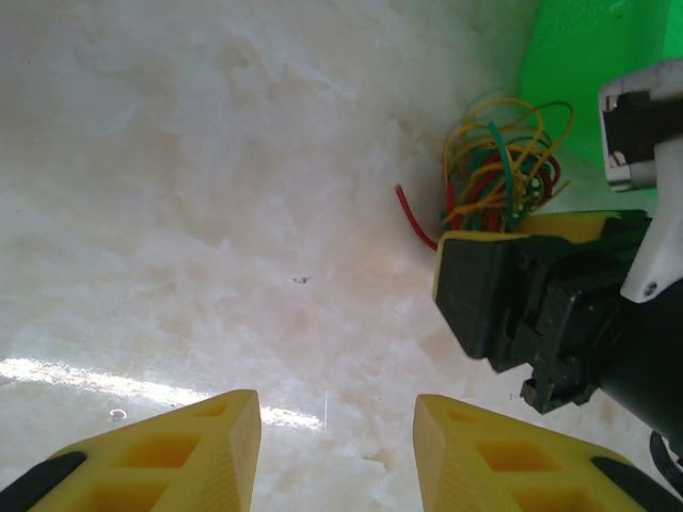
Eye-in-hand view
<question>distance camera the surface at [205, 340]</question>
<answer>It's roughly 20.2 cm from the lens.</answer>
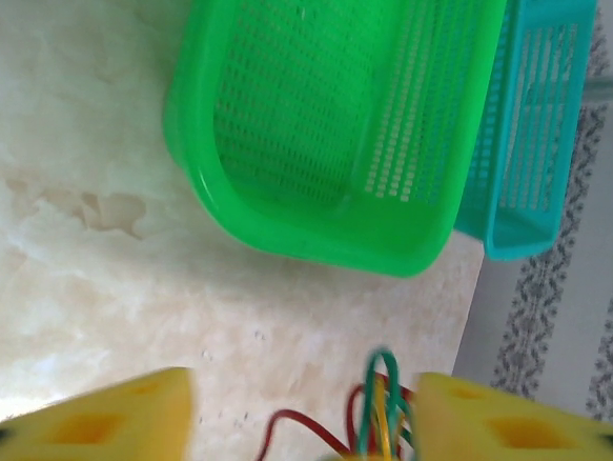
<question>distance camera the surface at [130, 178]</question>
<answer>It's roughly 25.3 cm from the lens.</answer>
